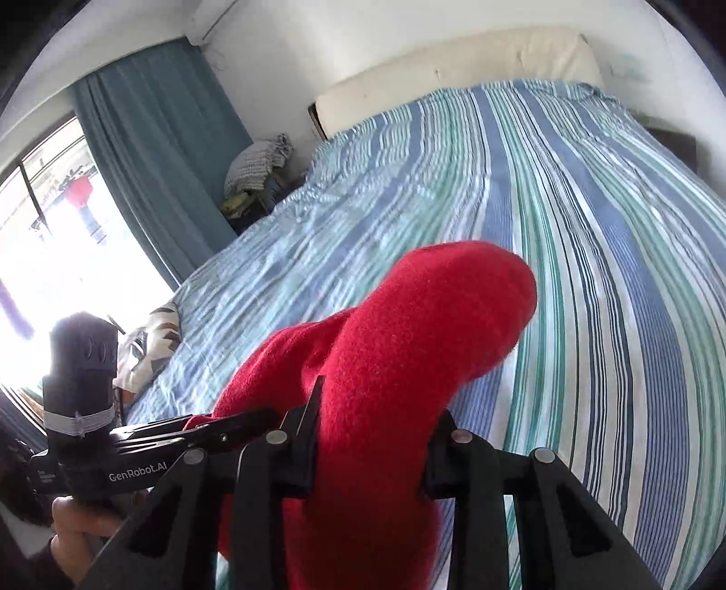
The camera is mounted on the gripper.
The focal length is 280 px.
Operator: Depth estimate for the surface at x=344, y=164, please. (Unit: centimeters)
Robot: ~115.8 centimeters
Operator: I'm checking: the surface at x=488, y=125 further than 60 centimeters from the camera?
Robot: Yes
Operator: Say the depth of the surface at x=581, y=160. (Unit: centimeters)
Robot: ~44.5 centimeters
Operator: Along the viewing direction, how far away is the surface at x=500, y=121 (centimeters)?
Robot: ~72.8 centimeters
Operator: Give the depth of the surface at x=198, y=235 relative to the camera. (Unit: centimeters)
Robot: ~151.8 centimeters
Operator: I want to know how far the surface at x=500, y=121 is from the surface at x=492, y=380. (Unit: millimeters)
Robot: ~942 millimeters
